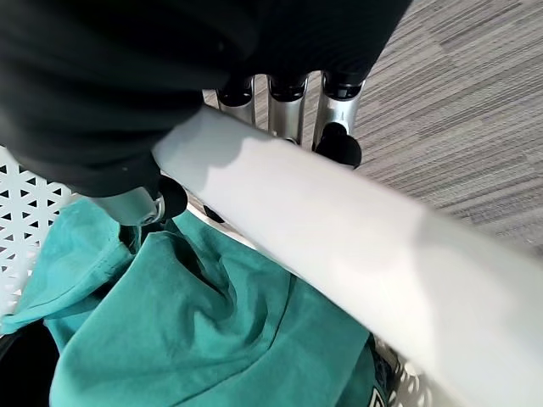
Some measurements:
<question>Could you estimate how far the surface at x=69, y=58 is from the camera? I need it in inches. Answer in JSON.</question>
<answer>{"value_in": 1.8}</answer>
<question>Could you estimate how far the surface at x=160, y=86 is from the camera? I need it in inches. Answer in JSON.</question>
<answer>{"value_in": 2.2}</answer>
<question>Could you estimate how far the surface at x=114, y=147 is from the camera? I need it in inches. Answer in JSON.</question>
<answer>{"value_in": 2.5}</answer>
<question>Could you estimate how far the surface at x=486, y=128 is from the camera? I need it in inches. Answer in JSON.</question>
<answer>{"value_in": 24.6}</answer>
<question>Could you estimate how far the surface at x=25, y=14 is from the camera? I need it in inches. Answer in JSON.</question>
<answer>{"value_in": 1.8}</answer>
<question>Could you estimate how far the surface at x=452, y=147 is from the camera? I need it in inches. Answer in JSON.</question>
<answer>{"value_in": 25.6}</answer>
